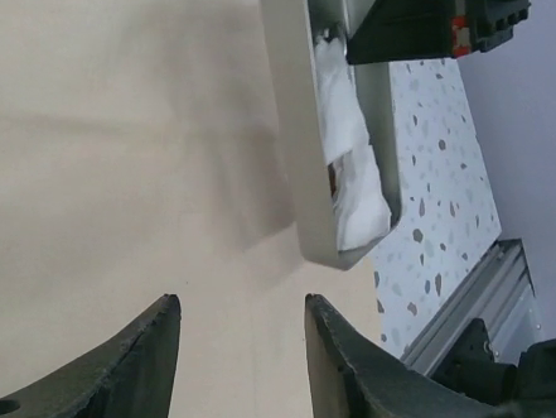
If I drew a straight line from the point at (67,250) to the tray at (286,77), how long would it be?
Roughly 154 millimetres.
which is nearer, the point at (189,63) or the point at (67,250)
The point at (67,250).
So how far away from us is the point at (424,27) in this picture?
Roughly 279 millimetres.
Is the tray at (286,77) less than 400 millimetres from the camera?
Yes.
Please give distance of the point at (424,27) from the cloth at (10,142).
Roughly 232 millimetres.
